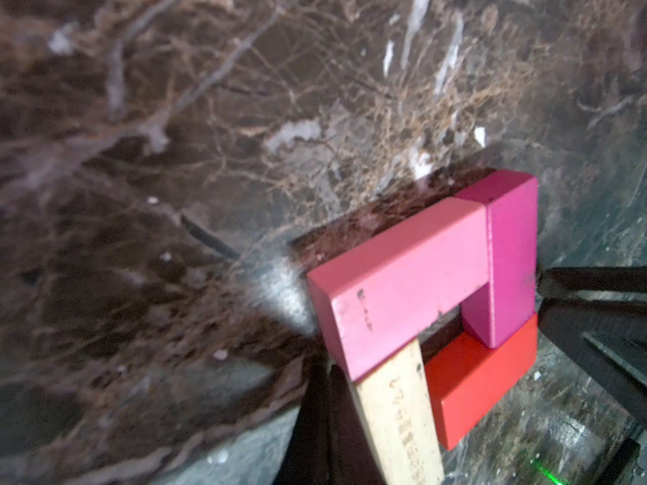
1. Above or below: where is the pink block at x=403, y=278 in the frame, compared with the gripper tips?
The pink block at x=403, y=278 appears above the gripper tips in the frame.
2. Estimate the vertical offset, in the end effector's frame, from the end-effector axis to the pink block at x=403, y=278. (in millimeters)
Move 35 mm up.
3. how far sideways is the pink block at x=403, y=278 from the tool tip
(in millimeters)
22 mm to the right, more or less.
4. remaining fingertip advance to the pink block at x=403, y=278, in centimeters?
Around 0.5 cm to go.
